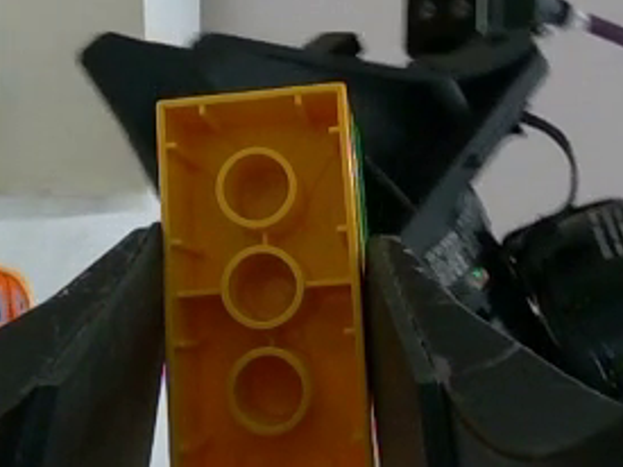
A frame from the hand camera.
Query: Is pixel [116, 89] farther from the camera than pixel [91, 449]? Format: JSON
Result: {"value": true}
Query: Next: pixel [447, 313] or pixel [338, 434], which is closer to the camera? Format: JSON
Result: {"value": "pixel [447, 313]"}
Query: does pixel [377, 295] sit closer to the lens than pixel [544, 332] does
Format: JSON
Result: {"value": true}
